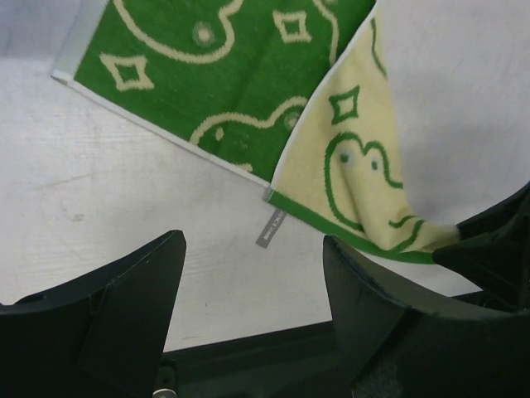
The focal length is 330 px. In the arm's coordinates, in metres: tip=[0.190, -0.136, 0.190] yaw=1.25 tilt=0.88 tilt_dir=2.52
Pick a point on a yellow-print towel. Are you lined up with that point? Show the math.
Yellow-print towel: pixel (337, 180)
Going straight down, the gripper lands at: (199, 210)
Offset right in the picture ~ 0.150 m
Offset up in the picture ~ 0.030 m
Picture right, in the arm's axes = (cos(yaw), sin(yaw)) = (cos(1.25), sin(1.25)) = (0.315, 0.949)
Picture up, in the arm's axes = (-sin(yaw), cos(yaw)) = (-0.949, 0.315)
Move = offset right * picture right + offset up * picture up = 0.150 * (0.315, 0.949) + 0.030 * (-0.949, 0.315) = (0.019, 0.152) m
New position = tip + move = (0.190, -0.136) + (0.019, 0.152) = (0.209, 0.016) m
Length of the move = sqrt(0.019**2 + 0.152**2) = 0.153 m
Lined up (within 0.02 m)? 0.153 >= 0.02, so no
